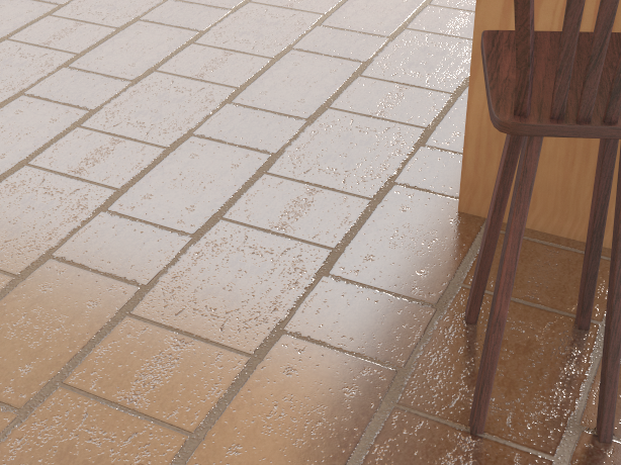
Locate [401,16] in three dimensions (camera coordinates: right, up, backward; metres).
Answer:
(0.42, 1.01, -4.21)

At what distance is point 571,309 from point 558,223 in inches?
14.0

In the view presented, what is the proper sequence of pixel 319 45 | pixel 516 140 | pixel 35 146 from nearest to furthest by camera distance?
pixel 516 140 < pixel 35 146 < pixel 319 45

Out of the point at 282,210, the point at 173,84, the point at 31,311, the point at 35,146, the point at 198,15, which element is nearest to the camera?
the point at 31,311

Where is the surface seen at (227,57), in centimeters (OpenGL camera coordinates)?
(-36, 77, -391)

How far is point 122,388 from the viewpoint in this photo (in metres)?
2.33

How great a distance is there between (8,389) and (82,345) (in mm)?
228

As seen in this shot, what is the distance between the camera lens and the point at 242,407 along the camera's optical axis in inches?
89.2

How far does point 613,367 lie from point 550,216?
83 centimetres

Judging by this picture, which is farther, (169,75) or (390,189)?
(169,75)

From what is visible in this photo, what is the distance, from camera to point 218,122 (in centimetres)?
344

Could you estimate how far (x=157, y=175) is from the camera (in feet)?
10.4

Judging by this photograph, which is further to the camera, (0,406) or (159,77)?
(159,77)

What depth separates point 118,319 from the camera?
2548 millimetres

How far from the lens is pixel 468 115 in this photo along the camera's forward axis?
2718 millimetres

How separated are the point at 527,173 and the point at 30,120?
2.28 m

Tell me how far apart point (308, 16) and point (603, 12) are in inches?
113

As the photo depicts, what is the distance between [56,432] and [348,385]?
2.43 ft

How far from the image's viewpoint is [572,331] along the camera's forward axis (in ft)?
8.07

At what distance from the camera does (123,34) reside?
413 cm

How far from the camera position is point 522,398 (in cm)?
226

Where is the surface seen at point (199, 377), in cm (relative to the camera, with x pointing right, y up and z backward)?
(-29, -38, -236)

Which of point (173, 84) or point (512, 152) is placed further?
point (173, 84)
